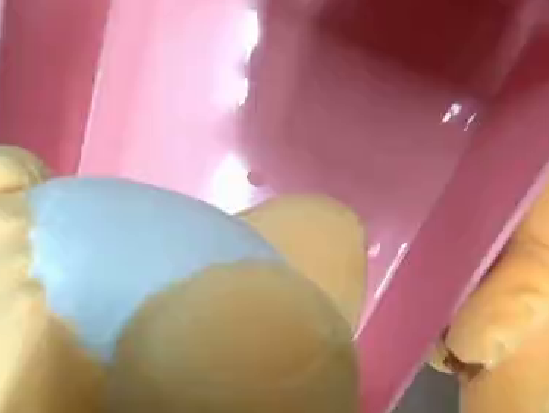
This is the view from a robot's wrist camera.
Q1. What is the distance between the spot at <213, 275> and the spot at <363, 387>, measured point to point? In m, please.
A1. Roughly 0.264 m.

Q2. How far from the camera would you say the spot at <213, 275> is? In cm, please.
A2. Roughly 11.5 cm.

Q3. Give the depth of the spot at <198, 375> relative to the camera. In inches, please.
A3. Roughly 3.9 in.

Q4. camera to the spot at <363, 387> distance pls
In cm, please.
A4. Roughly 35.0 cm.

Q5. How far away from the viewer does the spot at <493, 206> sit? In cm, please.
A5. Roughly 27.3 cm.

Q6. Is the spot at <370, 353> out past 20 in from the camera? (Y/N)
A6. N.

